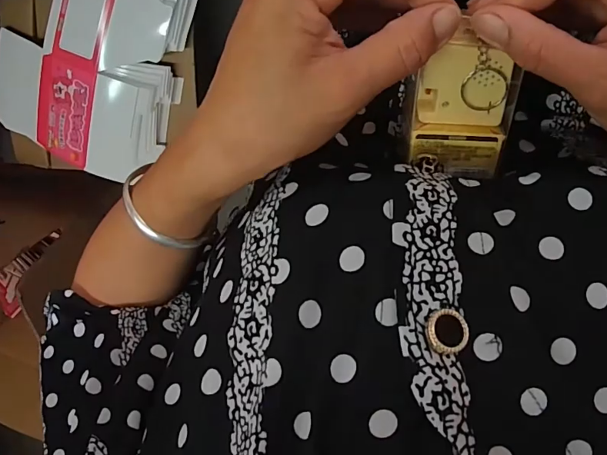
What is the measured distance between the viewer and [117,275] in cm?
30.7

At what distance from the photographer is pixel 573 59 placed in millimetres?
158

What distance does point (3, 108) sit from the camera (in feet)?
2.980

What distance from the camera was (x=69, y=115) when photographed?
0.846 meters

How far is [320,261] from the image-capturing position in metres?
0.194

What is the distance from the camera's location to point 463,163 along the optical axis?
0.774ft

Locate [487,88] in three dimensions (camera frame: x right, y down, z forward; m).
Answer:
(0.088, -0.067, 0.210)

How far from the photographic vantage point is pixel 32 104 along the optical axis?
86.5cm

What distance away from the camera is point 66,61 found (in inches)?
31.29

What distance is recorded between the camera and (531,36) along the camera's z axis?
165 millimetres
